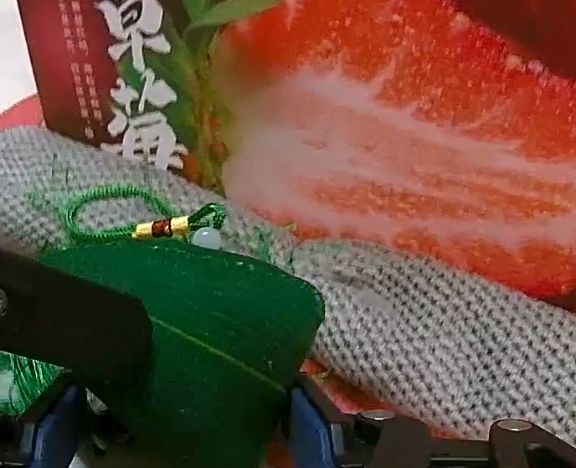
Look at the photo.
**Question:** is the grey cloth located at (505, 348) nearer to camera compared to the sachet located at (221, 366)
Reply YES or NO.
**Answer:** NO

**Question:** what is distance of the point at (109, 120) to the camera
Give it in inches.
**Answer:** The distance from the camera to the point at (109, 120) is 9 in.

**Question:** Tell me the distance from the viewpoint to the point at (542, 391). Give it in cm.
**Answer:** Seen from the camera, the point at (542, 391) lies at a depth of 16 cm.

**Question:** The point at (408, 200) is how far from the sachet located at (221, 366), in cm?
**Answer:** The distance from the sachet located at (221, 366) to the point at (408, 200) is 9 cm.

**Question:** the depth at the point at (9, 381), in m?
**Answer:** The point at (9, 381) lies at roughly 0.19 m from the camera.

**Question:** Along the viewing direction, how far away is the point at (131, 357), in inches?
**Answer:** Relative to the camera, the point at (131, 357) sits at a depth of 5 in.

